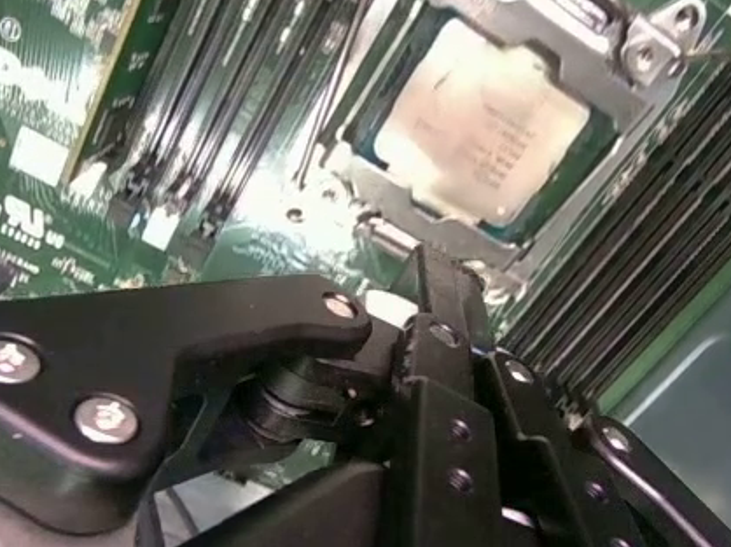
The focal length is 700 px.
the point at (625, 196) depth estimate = 18.8 centimeters.
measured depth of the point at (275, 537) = 7.2 centimeters.
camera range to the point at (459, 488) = 8.4 centimeters.
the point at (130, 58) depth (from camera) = 15.5 centimeters.
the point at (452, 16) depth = 16.5 centimeters.
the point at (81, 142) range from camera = 15.4 centimeters.
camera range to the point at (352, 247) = 19.9 centimeters.
